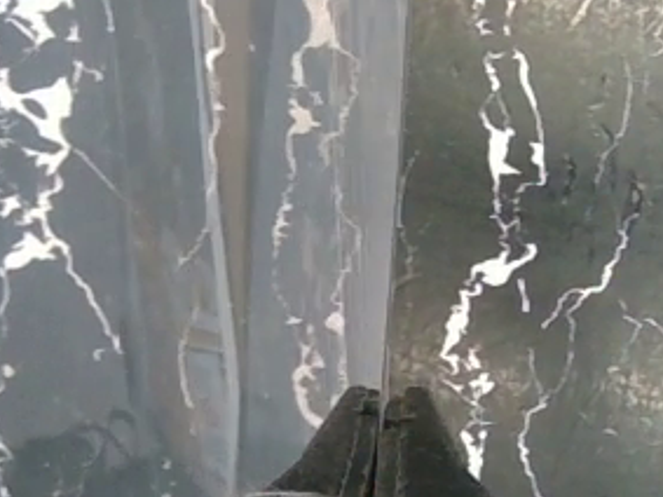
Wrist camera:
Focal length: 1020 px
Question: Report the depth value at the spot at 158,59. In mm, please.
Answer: The spot at 158,59 sits about 349 mm away.

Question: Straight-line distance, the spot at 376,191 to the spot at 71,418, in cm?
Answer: Roughly 14 cm.

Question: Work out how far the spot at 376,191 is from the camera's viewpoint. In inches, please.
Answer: Roughly 13 in.

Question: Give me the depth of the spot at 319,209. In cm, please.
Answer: Estimated at 35 cm.

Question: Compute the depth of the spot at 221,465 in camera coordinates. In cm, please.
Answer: Maybe 37 cm.

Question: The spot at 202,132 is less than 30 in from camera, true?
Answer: Yes

